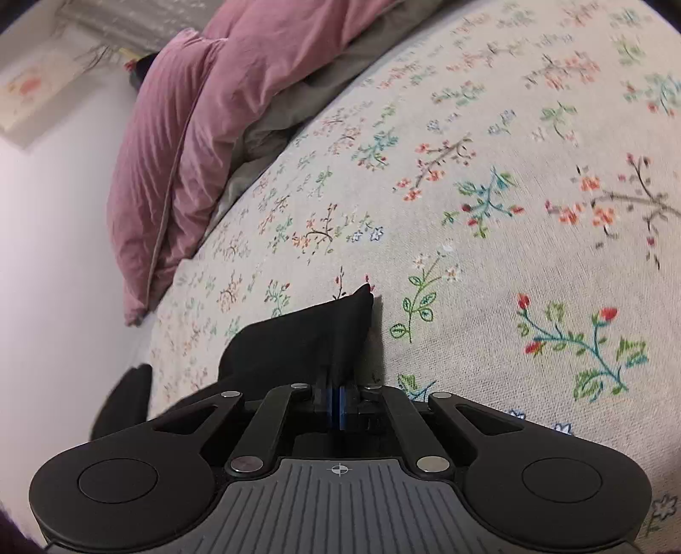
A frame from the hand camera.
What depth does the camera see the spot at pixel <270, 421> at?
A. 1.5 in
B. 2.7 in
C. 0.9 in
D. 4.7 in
B.

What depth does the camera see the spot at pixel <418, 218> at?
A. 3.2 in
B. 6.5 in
B.

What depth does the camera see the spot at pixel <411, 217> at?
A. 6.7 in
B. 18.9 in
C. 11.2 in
A.

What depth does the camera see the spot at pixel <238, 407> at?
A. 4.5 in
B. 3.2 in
B.

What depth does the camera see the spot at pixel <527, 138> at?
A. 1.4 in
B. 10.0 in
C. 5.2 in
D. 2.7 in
C.

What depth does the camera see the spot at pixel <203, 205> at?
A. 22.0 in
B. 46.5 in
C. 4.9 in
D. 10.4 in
A.

